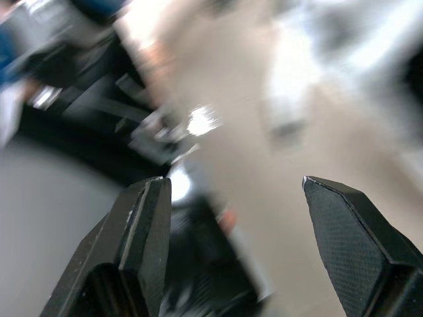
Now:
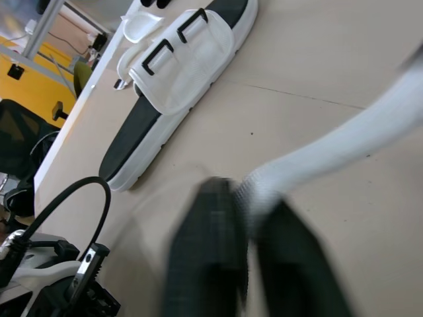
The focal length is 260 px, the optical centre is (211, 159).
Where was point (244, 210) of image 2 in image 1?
on the gripper
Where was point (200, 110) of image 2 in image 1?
out of view
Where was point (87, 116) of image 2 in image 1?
out of view
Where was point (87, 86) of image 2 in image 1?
out of view
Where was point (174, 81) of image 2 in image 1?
out of view
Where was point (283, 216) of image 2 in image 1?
on the gripper
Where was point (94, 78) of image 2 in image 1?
out of view
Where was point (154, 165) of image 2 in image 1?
out of view
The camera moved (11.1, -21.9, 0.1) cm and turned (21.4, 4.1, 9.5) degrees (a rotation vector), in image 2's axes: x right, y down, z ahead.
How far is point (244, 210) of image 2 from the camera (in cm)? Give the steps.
In image 1: it moves with the camera, so can't triangulate
Depth: about 7.1 cm
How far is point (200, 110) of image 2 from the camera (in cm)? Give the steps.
In image 1: out of view, so can't triangulate
Depth: about 27.1 cm
